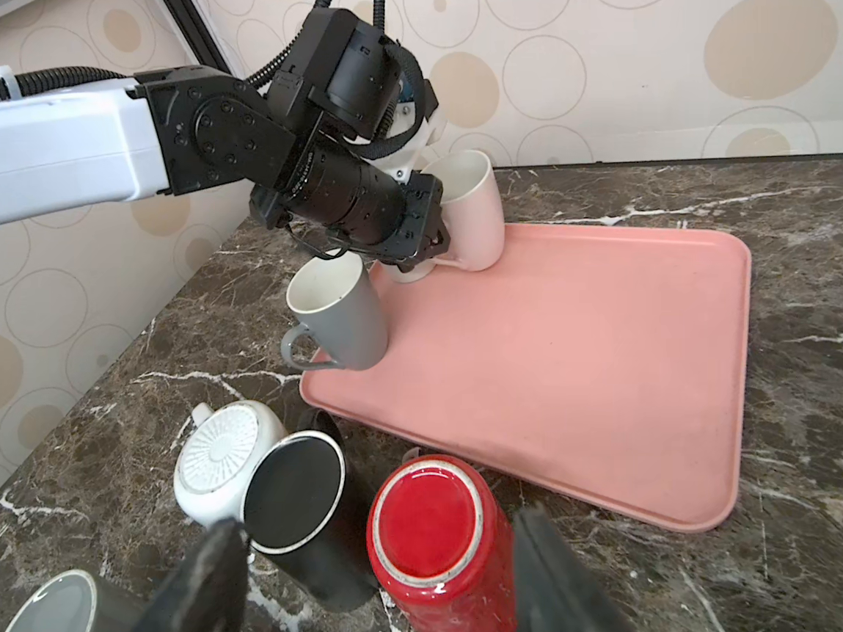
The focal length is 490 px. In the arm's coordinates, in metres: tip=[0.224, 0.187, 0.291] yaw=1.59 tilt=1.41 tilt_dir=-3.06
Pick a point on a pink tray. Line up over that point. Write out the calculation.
Pink tray: at (591, 371)
Spot straight below the gripper: below the image
Gap right in the image ≈ 0.083 m
Gap up in the image ≈ 0.237 m
Image right, in the arm's axes = (cos(yaw), sin(yaw)) = (cos(1.59), sin(1.59)) = (-0.019, 1.000)
Image up, in the arm's axes = (-sin(yaw), cos(yaw)) = (-1.000, -0.019)
Move = gap right * image right + gap up * image up = 0.083 * (-0.019, 1.000) + 0.237 * (-1.000, -0.019) = (-0.239, 0.078) m
New position = tip + move = (0.224, 0.187) + (-0.239, 0.078) = (-0.015, 0.265) m
Distance to move = sqrt((-0.239)^2 + 0.078^2) = 0.251 m
Lined up before the move (within 0.02 m)? 0.251 >= 0.02, so no
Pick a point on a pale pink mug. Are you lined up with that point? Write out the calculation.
Pale pink mug: at (472, 210)
Spot straight below the gripper: below the image
Gap right in the image ≈ 0.027 m
Gap up in the image ≈ 0.358 m
Image right, in the arm's axes = (cos(yaw), sin(yaw)) = (cos(1.59), sin(1.59)) = (-0.019, 1.000)
Image up, in the arm's axes = (-sin(yaw), cos(yaw)) = (-1.000, -0.019)
Move = gap right * image right + gap up * image up = 0.027 * (-0.019, 1.000) + 0.358 * (-1.000, -0.019) = (-0.359, 0.020) m
New position = tip + move = (0.224, 0.187) + (-0.359, 0.020) = (-0.135, 0.207) m
Distance to move = sqrt((-0.359)^2 + 0.020^2) = 0.360 m
Lined up (within 0.02 m)? 0.360 >= 0.02, so no
